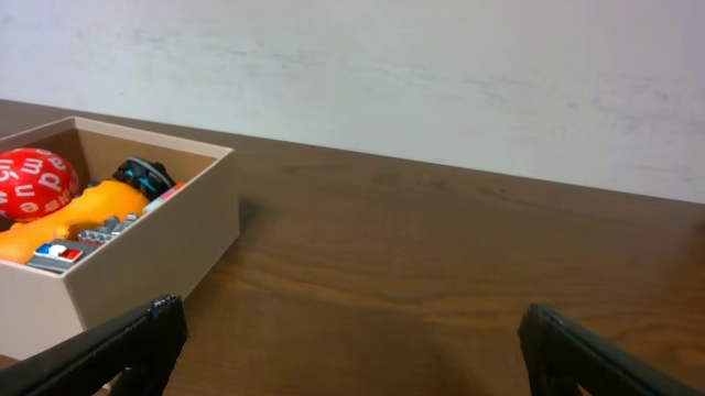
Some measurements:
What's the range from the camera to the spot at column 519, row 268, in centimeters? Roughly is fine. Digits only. 39
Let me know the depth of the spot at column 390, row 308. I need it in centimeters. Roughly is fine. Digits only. 33
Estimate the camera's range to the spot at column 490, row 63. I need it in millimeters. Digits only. 530
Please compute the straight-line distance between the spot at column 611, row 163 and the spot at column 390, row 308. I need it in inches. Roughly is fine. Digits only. 20
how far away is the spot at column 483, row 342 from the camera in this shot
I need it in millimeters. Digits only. 301
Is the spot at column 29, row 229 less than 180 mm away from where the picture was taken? No.
